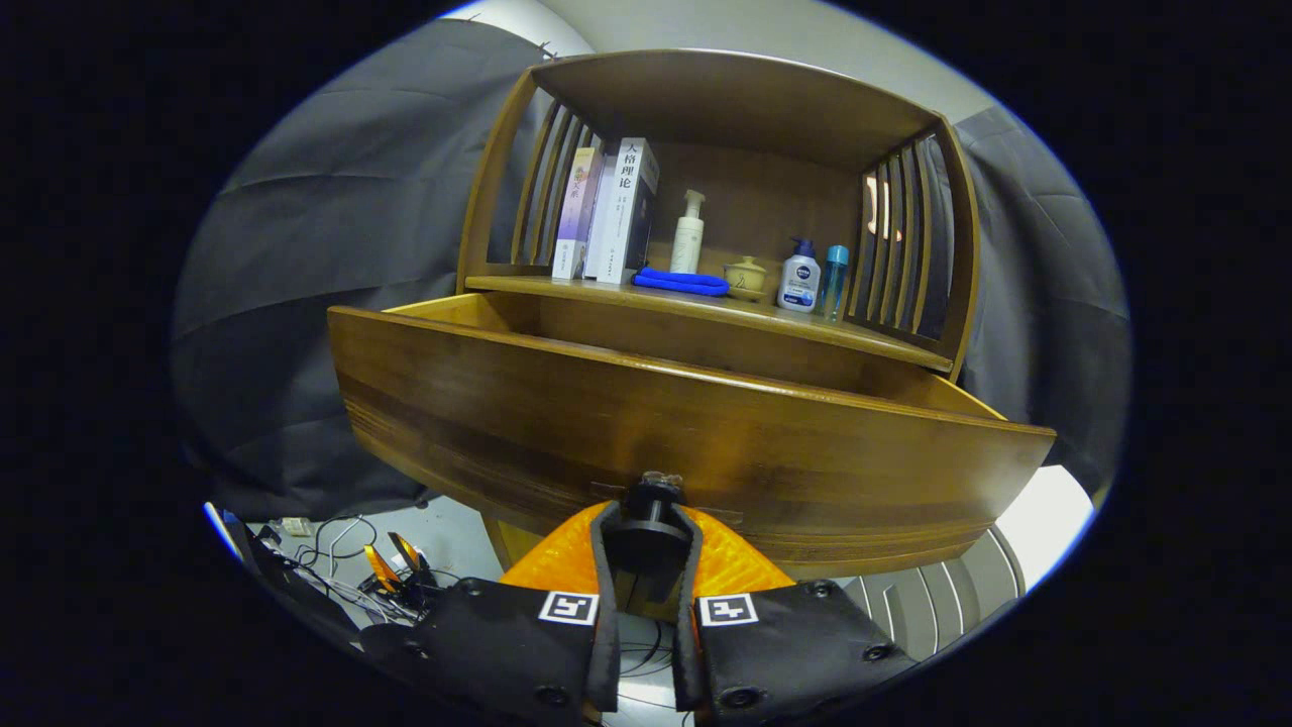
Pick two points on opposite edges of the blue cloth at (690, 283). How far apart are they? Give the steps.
True size ≈ 13.5 cm
Edge pixels: (634, 276), (729, 289)
Size in pixels = √((729 - 634)² + (289 - 276)²) = 96 px
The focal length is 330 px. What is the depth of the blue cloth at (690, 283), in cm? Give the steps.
Depth = focal length · true size / size in pixels = 330 · 13.5 / 96 = 46.4 cm
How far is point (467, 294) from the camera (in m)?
0.293
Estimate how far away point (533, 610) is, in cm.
5.8
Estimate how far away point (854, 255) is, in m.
0.499
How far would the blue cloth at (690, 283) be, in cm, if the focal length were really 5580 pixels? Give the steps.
Depth = focal length · true size / size in pixels = 5580 · 13.5 / 96 = 784.7 cm
